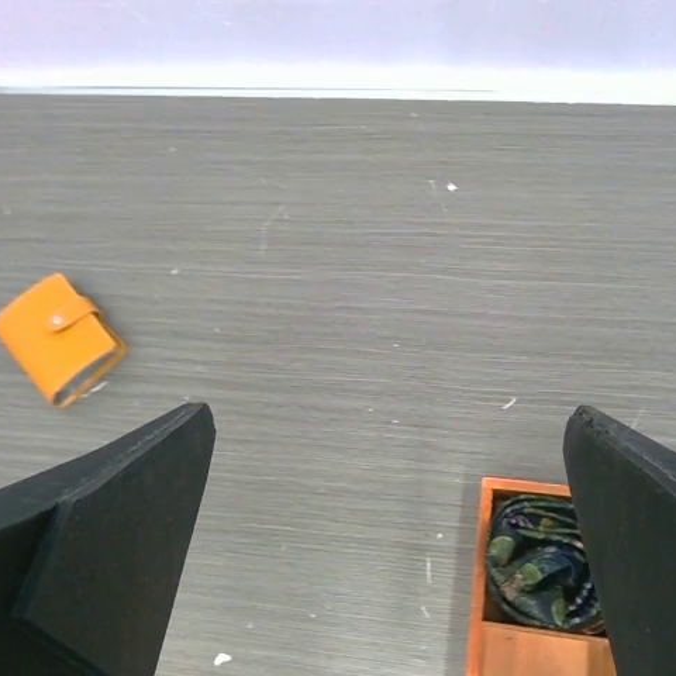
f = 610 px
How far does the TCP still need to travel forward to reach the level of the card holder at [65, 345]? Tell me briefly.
Estimated 23.7 cm.
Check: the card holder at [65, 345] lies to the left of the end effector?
yes
